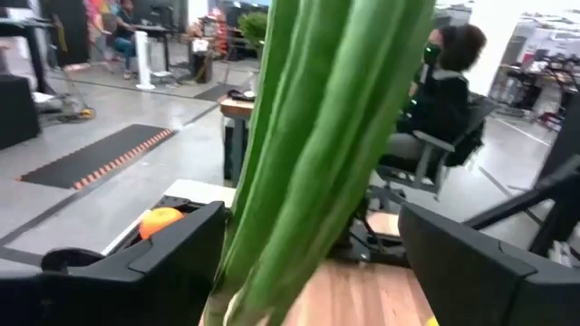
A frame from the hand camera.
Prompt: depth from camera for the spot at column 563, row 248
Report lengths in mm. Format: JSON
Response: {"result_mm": 491}

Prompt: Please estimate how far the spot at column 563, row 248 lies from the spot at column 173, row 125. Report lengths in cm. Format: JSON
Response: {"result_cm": 366.2}

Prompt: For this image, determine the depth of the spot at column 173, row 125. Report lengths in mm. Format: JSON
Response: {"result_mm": 3559}

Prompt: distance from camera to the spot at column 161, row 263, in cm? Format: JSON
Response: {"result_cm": 6.1}

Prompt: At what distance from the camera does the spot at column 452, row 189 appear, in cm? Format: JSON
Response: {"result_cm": 285.3}

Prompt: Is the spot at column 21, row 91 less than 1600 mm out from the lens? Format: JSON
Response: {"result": false}

